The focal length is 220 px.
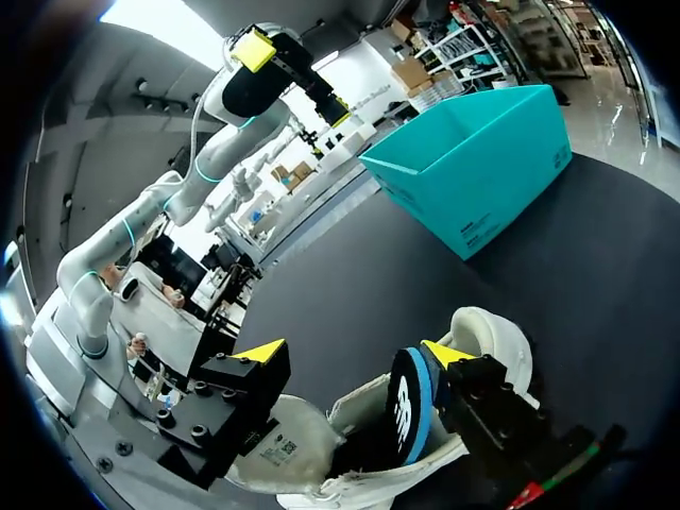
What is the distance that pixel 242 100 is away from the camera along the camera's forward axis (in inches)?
7.18

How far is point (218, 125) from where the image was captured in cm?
334.4

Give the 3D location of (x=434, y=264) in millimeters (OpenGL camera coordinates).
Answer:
(116, -3, -315)

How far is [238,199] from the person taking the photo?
154.6cm

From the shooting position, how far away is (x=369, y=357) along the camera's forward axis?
27.5 cm

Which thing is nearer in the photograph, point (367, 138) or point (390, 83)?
point (367, 138)

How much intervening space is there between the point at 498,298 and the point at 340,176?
127.9cm

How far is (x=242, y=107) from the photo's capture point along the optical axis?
0.625 ft

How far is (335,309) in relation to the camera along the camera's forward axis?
1.325ft

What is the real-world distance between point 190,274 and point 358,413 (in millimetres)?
2967

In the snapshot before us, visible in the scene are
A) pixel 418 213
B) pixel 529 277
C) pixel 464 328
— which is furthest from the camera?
pixel 418 213

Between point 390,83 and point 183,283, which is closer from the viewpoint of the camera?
point 183,283

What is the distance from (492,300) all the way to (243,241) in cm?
212.4

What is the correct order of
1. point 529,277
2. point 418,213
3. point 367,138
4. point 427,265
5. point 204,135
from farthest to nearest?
point 204,135, point 367,138, point 418,213, point 427,265, point 529,277

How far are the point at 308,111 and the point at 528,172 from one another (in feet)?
15.254

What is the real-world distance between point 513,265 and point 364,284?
0.251 meters

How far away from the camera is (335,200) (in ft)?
3.629

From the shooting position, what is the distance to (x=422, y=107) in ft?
6.561

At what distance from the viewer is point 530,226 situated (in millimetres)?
226

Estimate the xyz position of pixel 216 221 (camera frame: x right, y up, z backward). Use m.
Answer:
(-1.171, 0.340, -1.607)

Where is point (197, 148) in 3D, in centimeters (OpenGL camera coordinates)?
(-349.4, 251.6, -355.5)

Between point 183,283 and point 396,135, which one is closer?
point 396,135

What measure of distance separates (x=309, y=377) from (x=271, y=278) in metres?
0.587
